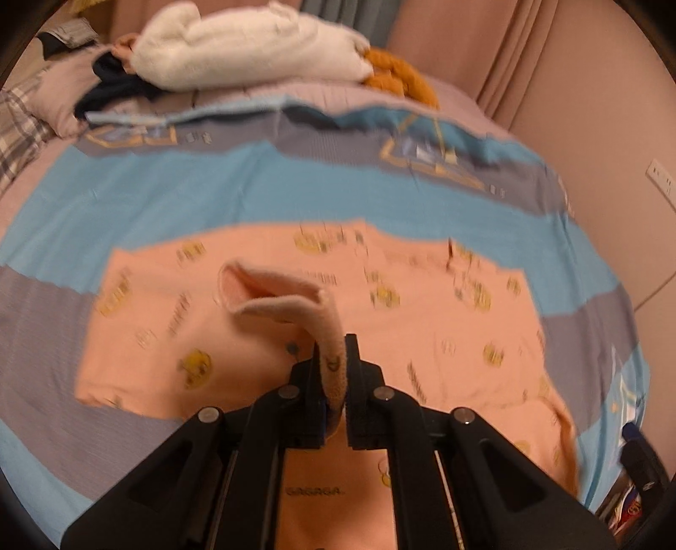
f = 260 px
the point at x=434, y=87/the garment near x=422, y=305 farther from lens = point at x=434, y=87
the point at x=284, y=436 depth from viewpoint (centimeters) = 6.6
the point at x=415, y=101 camera depth (centimeters) = 59.0
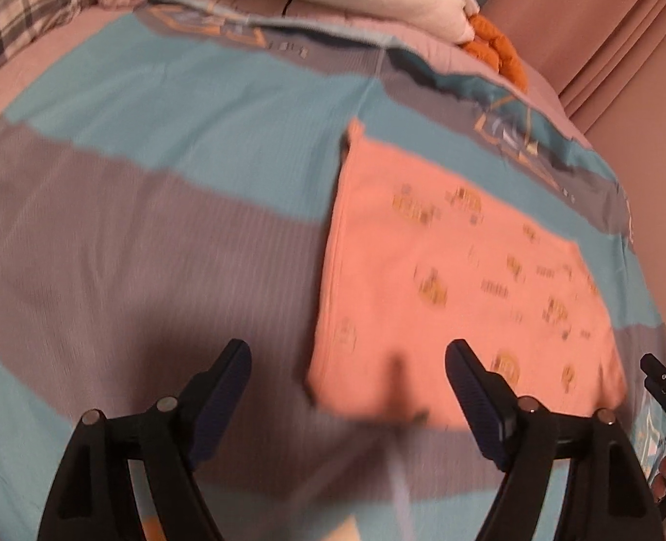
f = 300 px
the point at x=207, y=392/the bedspread near x=167, y=152 farther from lens = bedspread near x=167, y=152
the point at x=111, y=172 depth from viewpoint (centimeters) = 16.3
the point at x=512, y=111 camera depth (centimeters) = 43.7
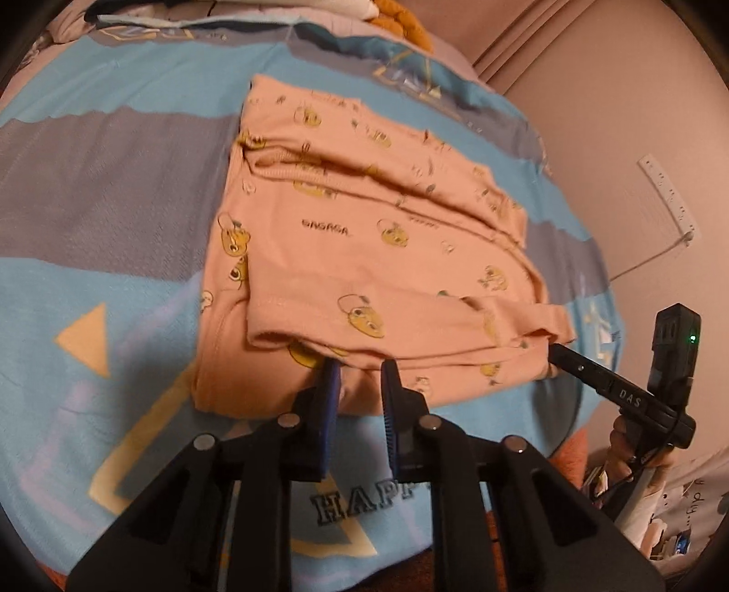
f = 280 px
the point at x=171, y=221/the small peach garment near x=364, y=254 farther from lens = small peach garment near x=364, y=254
the point at x=244, y=186 depth from viewpoint (centimeters) = 15.9
the point at x=383, y=455 camera depth (centimeters) = 12.6
